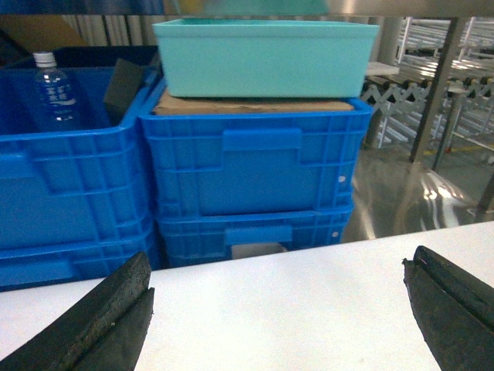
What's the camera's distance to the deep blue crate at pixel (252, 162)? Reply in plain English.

0.435 m.

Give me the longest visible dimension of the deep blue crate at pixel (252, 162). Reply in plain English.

Roughly 0.292 m at its longest.

